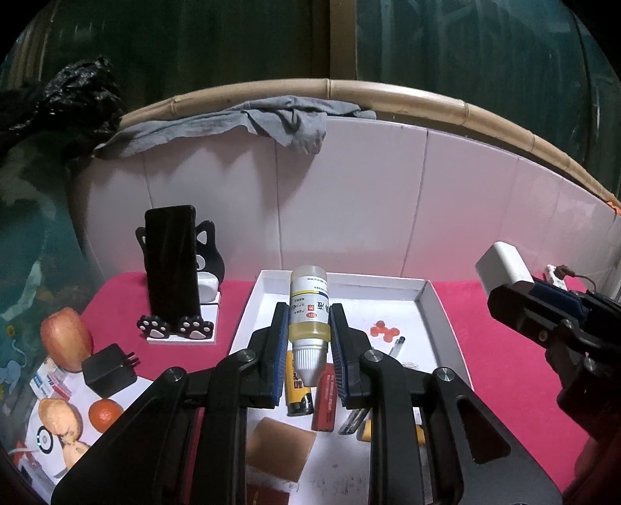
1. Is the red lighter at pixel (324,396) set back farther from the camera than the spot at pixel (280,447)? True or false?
true
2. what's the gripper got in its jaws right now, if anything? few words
small bottle with a white cap
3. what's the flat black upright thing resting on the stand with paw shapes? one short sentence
It looks like a black smartphone on a phone stand.
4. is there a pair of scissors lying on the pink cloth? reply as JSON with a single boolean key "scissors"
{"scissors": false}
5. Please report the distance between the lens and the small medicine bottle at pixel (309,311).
109 millimetres
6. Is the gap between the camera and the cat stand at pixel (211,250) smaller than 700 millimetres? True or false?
true
